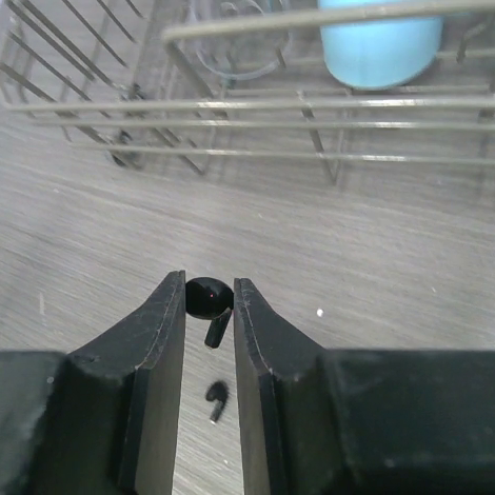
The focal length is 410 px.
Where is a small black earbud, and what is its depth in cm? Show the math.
Pixel: (218, 392)
Endpoints: (216, 381), (216, 420)
Span in the image = 420 - 381 = 39 px
Actual span ≈ 3.0 cm
Distance = focal length · actual span / span in the image = 410 · 3.0 / 39 = 31.5 cm
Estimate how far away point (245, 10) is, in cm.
29.0
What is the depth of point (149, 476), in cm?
8.1
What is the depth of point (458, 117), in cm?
30.7
